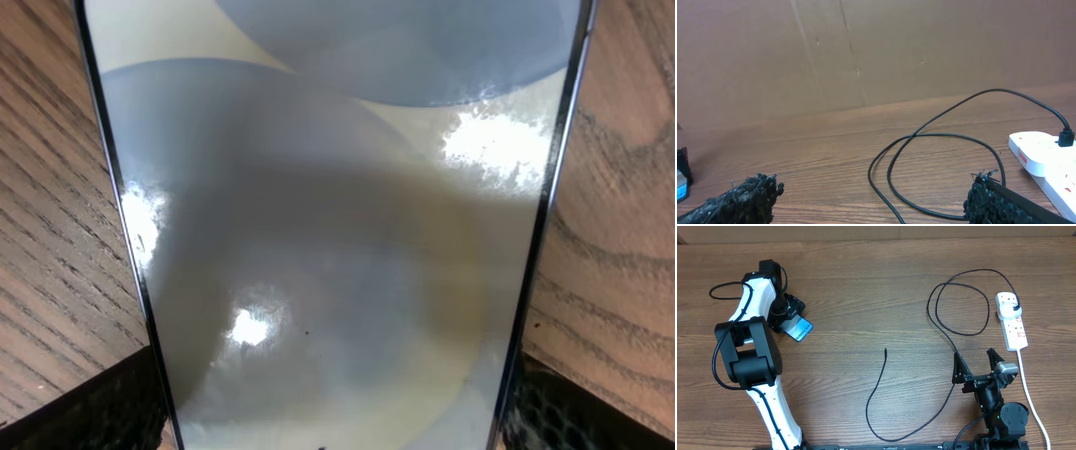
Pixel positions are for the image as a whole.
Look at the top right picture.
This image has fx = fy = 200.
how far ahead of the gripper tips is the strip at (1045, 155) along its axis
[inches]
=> 5.6 inches.
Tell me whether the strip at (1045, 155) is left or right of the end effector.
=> Right.
